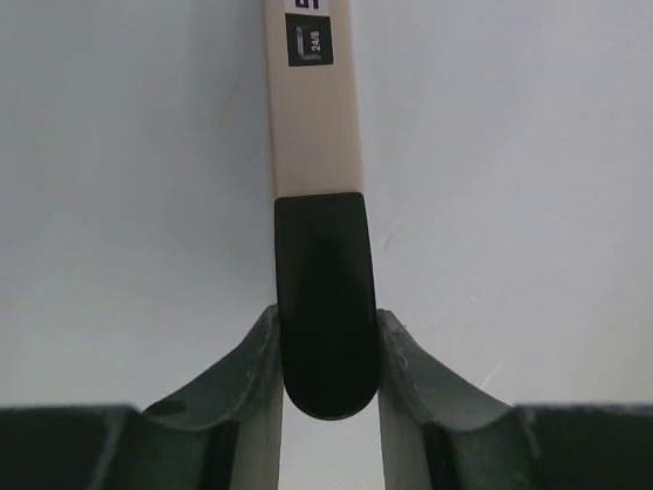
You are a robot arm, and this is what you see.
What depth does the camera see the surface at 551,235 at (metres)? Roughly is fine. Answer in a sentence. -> The surface at 551,235 appears at a camera distance of 0.18 m.
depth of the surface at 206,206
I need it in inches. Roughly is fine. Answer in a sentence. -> The estimated depth of the surface at 206,206 from the camera is 7 in.
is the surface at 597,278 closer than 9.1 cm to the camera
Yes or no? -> no
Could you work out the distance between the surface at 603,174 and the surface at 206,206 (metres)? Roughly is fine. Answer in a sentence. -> The direct distance between the surface at 603,174 and the surface at 206,206 works out to 0.16 m.
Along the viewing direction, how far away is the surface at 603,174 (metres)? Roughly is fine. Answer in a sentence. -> The surface at 603,174 sits 0.18 m from the camera.
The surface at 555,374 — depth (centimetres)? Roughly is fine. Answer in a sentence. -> From the lens, the surface at 555,374 is about 19 cm away.
